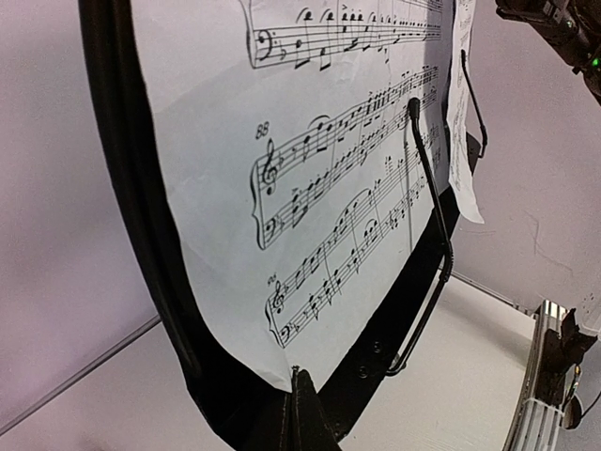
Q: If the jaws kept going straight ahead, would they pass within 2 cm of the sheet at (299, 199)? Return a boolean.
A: false
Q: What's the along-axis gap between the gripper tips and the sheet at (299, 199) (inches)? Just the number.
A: 0.5
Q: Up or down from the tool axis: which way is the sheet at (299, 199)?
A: up
